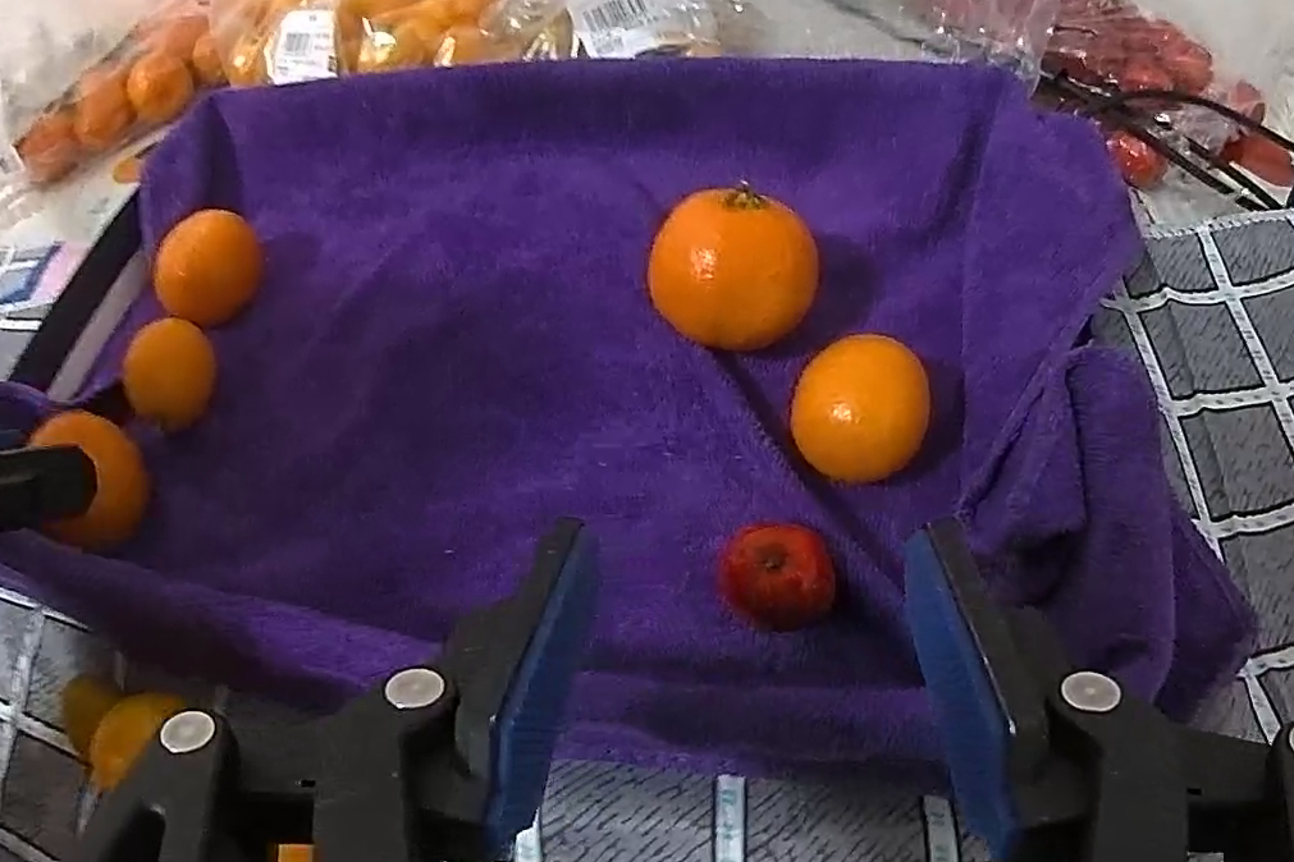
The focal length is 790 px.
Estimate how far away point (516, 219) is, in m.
0.251
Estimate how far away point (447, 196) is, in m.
0.261
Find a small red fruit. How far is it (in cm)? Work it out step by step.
Position in the image: (777, 573)
Endpoints: (718, 578), (838, 578)
Span in the image = 838 - 718 = 120 px
Real span ≈ 2.5 cm
Depth = focal length × real span / span in the image = 790 × 2.5 / 120 = 16.5 cm
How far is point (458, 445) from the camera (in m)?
0.194
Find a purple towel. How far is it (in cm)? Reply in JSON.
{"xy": [534, 288], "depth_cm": 23.0}
